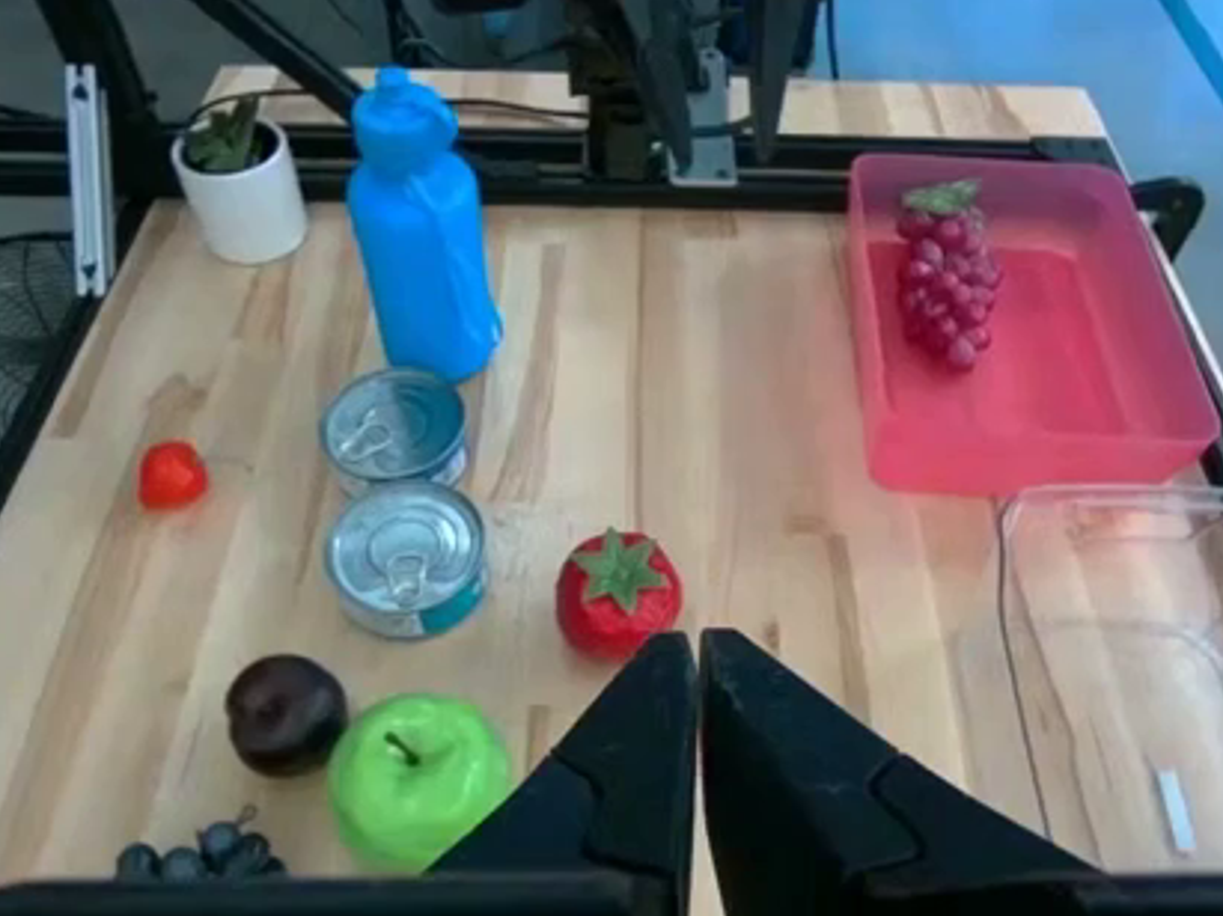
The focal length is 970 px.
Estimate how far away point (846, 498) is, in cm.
57.7
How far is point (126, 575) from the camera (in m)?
0.538
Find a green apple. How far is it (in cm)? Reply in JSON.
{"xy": [424, 768], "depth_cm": 40.7}
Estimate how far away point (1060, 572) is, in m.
0.549
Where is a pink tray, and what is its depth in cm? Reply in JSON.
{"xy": [1078, 405], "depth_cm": 62.2}
